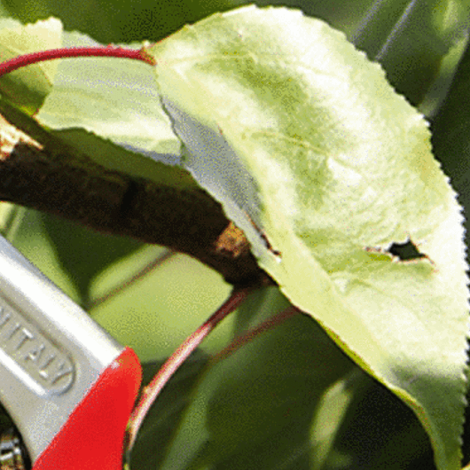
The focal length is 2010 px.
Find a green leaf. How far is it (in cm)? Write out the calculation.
Pixel: (332, 195)
Endpoints: (215, 18), (458, 467)
Span in the image = √((458 − 215)² + (467 − 18)²) = 511 px
Real span ≈ 8.1 cm
Depth = focal length × real span / span in the image = 2010 × 8.1 / 511 = 31.9 cm
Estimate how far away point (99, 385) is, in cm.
29.4
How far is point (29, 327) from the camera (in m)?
0.299
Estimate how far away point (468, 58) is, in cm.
38.2
